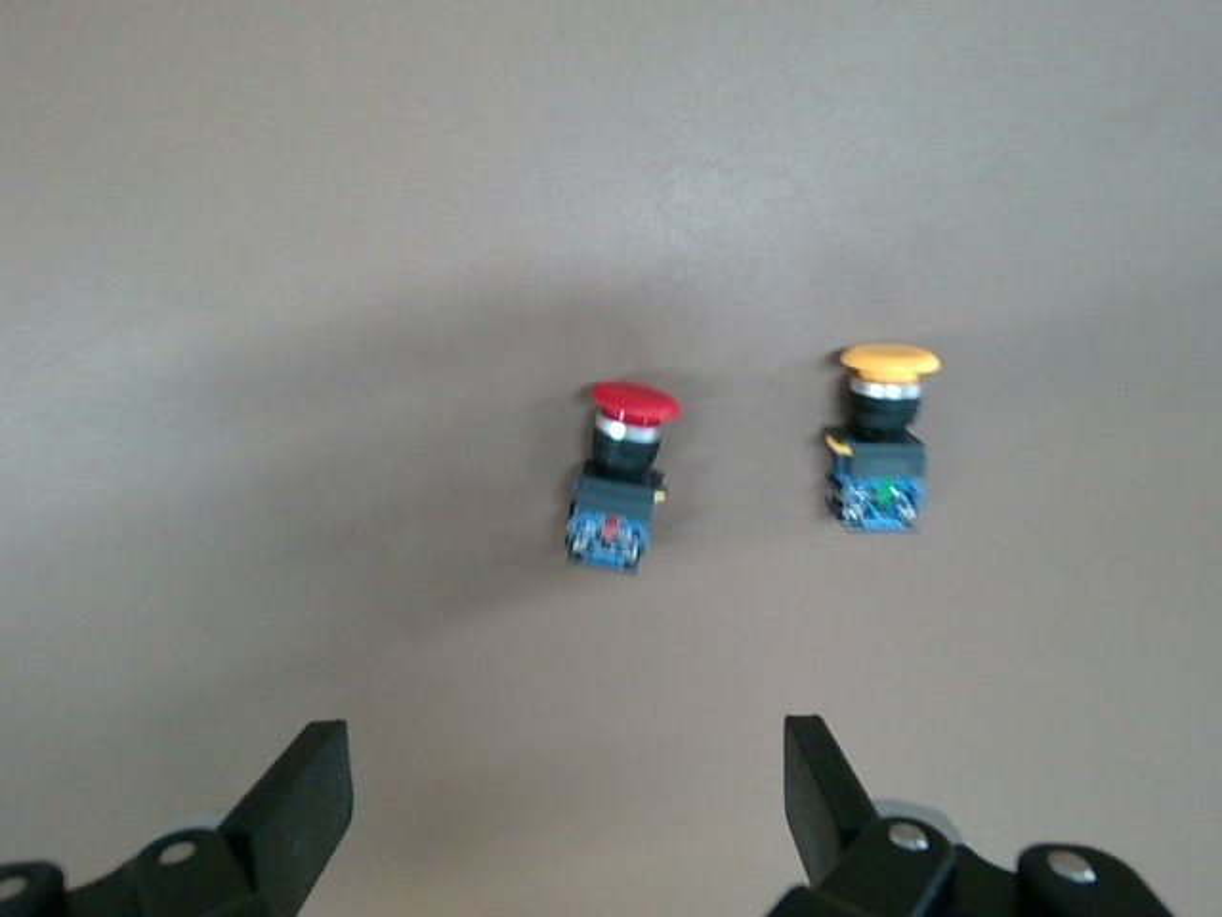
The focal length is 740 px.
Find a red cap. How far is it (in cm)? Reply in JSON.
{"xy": [631, 402], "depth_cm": 30.4}
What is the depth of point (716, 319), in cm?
32.2
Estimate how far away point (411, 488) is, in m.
0.340
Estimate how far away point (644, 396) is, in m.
0.312
